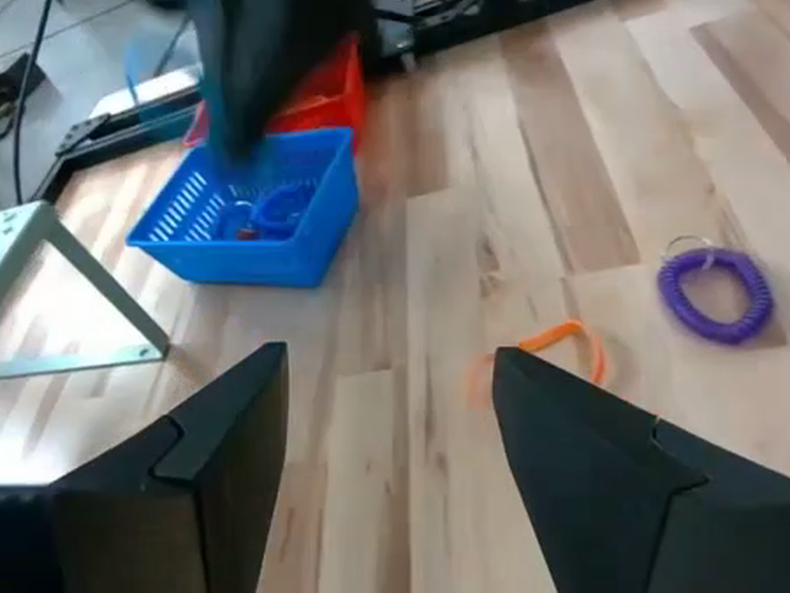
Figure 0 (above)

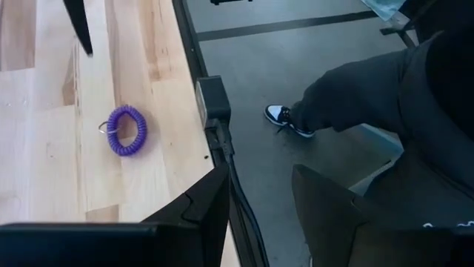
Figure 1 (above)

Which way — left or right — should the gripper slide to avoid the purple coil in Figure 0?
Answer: Left.
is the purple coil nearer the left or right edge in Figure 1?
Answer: Left.
